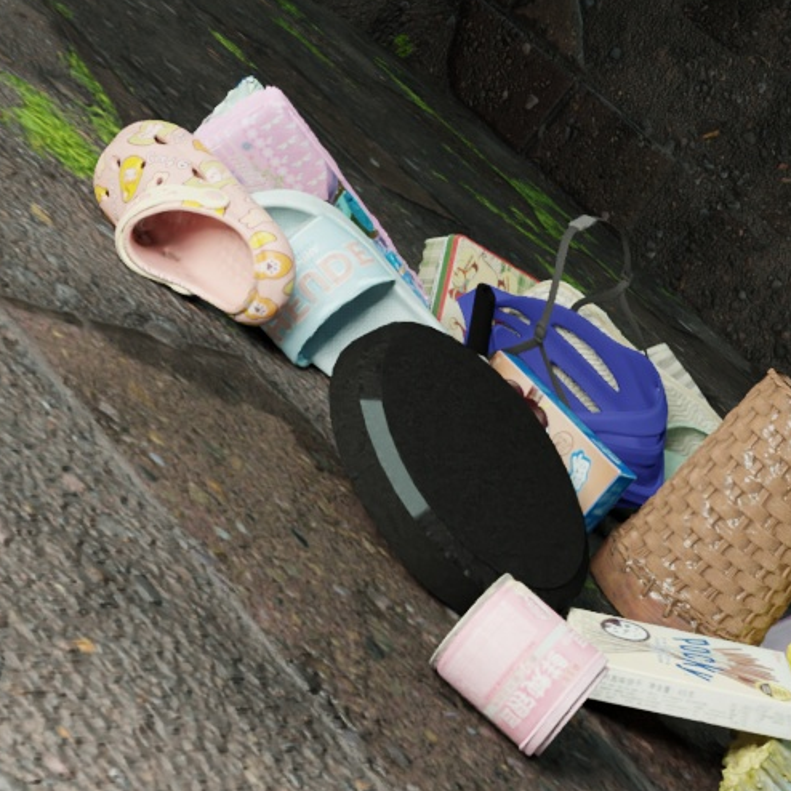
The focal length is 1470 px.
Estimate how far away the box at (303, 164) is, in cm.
114.9
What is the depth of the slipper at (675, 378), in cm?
137.8
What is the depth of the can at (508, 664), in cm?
79.1
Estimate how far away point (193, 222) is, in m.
0.974
